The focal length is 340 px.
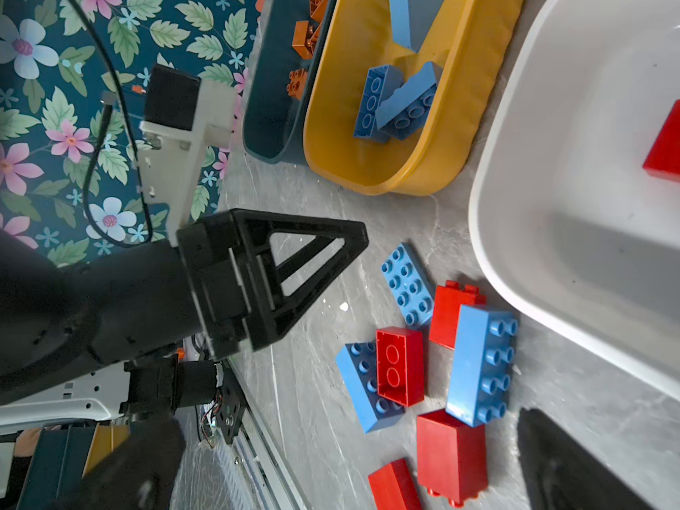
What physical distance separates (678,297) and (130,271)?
27.2cm

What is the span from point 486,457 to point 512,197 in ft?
0.510

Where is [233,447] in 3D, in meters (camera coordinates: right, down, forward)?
(-0.159, 0.267, 0.525)

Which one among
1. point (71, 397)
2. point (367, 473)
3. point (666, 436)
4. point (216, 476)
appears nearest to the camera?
point (666, 436)

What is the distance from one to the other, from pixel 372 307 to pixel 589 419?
17.5 cm

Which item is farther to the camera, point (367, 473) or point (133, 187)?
point (133, 187)

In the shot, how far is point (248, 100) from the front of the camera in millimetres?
457

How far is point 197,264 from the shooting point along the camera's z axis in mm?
175

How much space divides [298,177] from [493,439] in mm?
355

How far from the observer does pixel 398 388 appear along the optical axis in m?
0.271

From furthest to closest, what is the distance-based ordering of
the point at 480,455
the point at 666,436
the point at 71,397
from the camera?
the point at 71,397, the point at 480,455, the point at 666,436

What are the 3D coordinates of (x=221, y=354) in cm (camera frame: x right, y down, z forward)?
(-6.3, 4.9, 18.4)

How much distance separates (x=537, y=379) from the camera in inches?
8.25

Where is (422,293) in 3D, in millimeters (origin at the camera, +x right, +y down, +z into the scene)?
(65, 27, 270)

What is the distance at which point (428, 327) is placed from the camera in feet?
0.892

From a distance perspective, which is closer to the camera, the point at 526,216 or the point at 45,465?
the point at 526,216

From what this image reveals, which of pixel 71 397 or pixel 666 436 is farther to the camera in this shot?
pixel 71 397

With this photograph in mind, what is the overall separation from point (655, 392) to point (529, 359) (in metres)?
0.057

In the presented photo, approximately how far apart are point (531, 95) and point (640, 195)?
0.075 m

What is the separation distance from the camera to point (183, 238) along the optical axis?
17.5cm

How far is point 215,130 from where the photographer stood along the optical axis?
0.613 feet

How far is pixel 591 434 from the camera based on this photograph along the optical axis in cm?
18.6

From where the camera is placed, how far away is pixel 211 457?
22.99 inches
